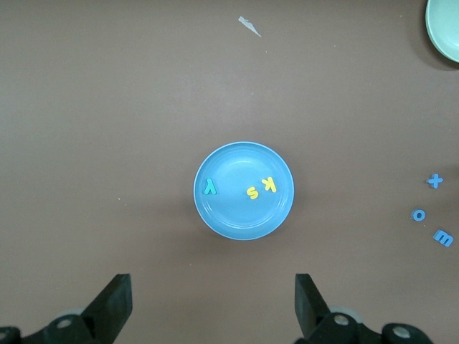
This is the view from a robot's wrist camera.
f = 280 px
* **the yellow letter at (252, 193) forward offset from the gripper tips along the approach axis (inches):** 15.7
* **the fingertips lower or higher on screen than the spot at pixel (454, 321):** higher
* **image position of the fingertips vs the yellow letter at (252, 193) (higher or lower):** lower
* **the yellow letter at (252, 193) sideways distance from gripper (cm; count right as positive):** 5.2
